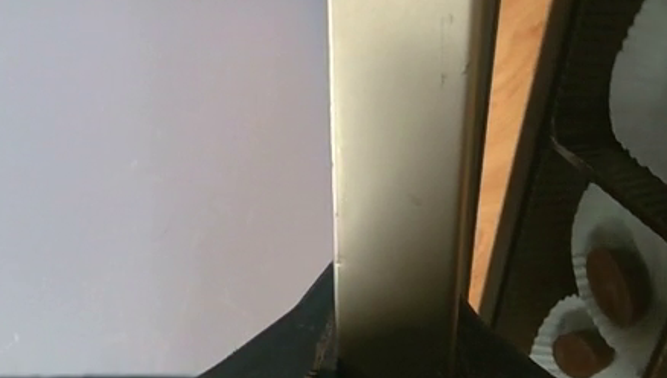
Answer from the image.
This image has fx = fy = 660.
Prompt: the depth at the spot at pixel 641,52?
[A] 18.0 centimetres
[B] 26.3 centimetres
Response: B

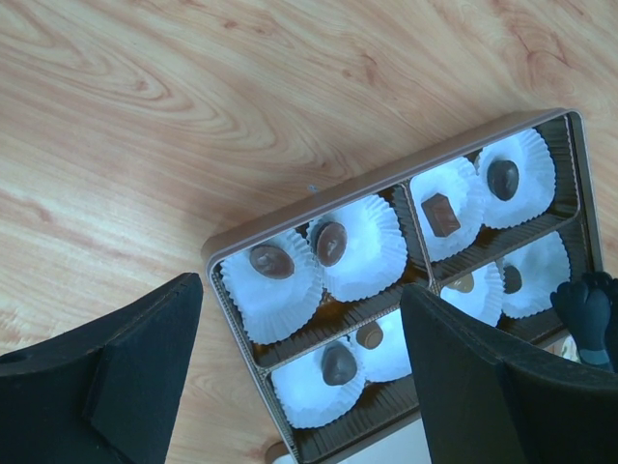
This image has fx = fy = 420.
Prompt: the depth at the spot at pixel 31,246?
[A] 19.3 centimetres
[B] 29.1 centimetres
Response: B

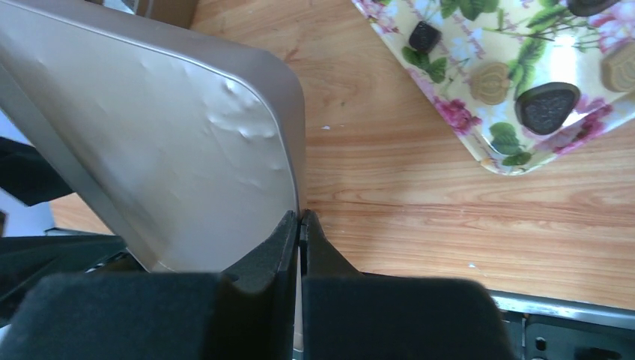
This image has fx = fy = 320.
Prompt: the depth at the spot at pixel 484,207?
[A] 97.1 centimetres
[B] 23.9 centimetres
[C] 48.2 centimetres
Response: B

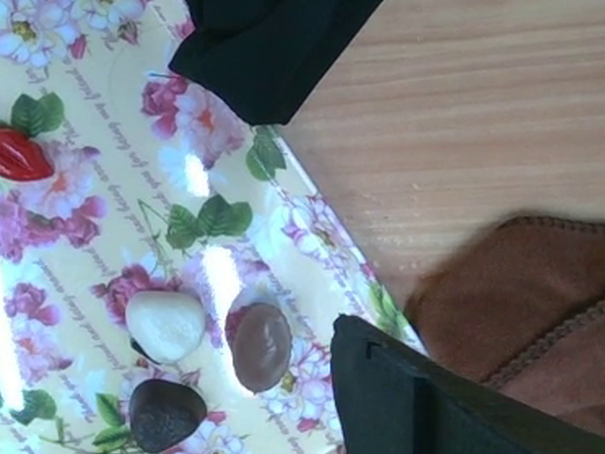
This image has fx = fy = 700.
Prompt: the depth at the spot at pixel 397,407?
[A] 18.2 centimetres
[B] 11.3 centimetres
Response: B

